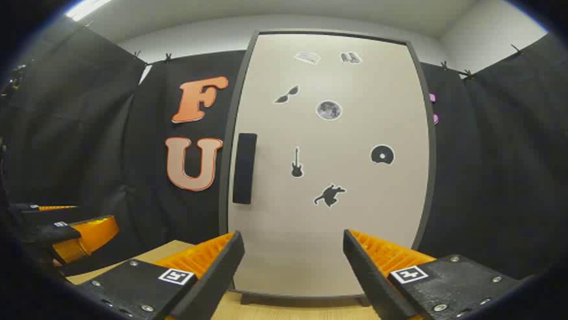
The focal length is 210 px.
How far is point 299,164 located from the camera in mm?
362

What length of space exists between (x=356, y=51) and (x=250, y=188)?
0.390m

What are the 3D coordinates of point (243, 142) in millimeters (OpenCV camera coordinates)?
(-72, -34, 358)

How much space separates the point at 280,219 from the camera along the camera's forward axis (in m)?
0.356

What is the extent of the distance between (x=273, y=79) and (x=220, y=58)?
0.844 meters

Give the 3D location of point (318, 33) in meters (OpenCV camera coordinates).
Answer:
(0.078, -0.334, 0.391)

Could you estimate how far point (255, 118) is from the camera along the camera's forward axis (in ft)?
1.242

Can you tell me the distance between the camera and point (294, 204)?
35.6cm

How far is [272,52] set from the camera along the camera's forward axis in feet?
1.302

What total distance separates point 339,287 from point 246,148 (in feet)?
1.221

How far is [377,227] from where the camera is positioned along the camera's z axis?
33.7 cm

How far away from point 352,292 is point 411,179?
0.978 feet

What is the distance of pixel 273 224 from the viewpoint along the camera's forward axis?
14.04 inches

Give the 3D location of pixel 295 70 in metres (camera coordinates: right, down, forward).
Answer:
(0.023, -0.206, 0.384)

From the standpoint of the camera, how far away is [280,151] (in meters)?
0.367

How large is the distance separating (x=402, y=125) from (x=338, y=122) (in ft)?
0.427

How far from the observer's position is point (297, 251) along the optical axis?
13.81 inches

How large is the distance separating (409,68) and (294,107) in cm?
28.3
